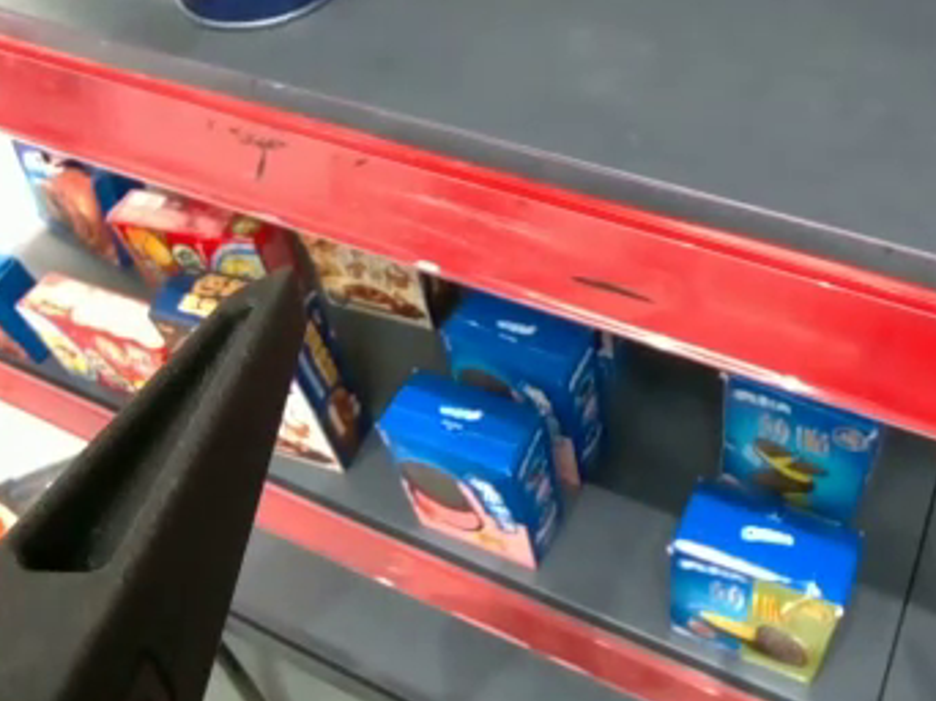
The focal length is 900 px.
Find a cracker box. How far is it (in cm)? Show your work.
Position in the image: (762, 573)
Edges: (670, 544), (841, 611)
Size in pixels = √((841 - 670)² + (611 - 544)²) = 184 px
True size ≈ 9.4 cm
Depth = focal length × true size / size in pixels = 900 × 9.4 / 184 = 46.0 cm
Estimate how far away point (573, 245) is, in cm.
27.3
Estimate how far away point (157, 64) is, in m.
0.323
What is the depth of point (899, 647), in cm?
56.2
